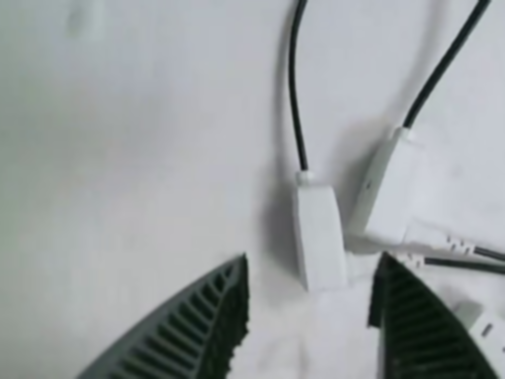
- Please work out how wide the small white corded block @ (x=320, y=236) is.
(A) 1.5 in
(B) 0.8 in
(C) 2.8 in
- B
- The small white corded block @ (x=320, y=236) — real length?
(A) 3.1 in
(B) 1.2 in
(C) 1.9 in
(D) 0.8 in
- C
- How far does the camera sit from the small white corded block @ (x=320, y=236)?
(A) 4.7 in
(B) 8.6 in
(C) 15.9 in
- B
